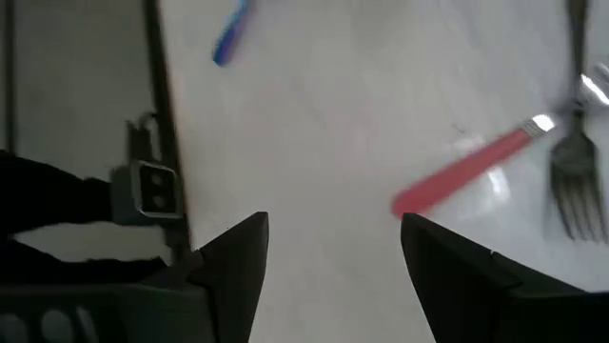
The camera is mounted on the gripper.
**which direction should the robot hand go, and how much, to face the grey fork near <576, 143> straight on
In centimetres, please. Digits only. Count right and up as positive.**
[+16.4, +0.4]

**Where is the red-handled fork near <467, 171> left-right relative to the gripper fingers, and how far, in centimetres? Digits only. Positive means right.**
+10.0

